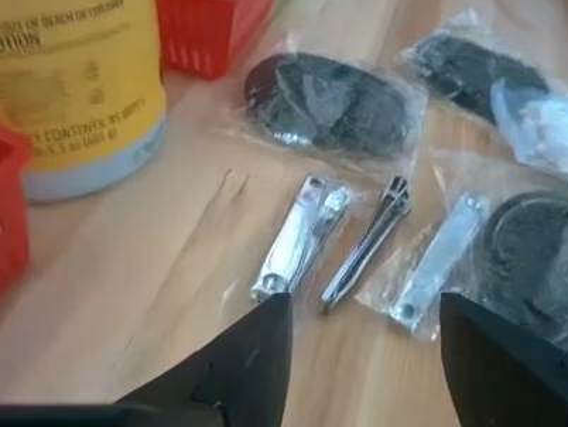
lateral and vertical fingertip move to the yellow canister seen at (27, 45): 10.9 centimetres left and 6.2 centimetres up.
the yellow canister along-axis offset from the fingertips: 6.2 centimetres.
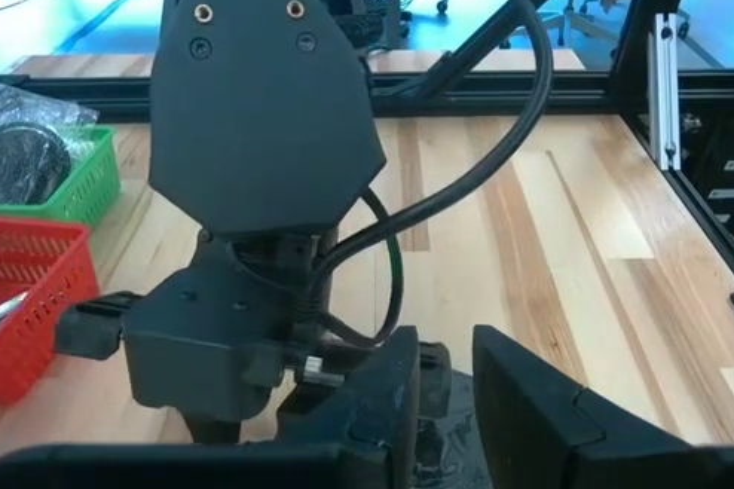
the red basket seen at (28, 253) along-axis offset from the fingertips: 21.8 centimetres.
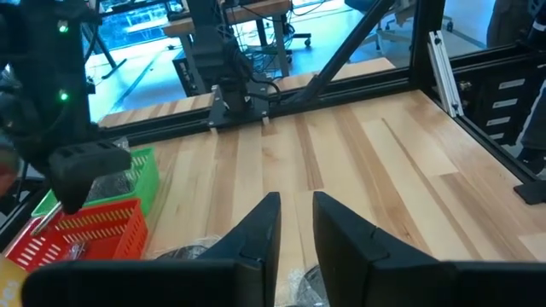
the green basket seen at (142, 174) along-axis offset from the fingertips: 27.3 centimetres.
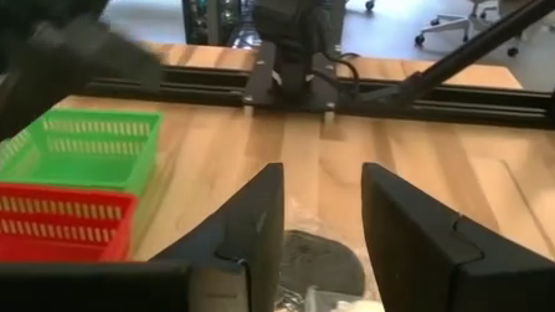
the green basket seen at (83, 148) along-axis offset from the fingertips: 30.6 centimetres.
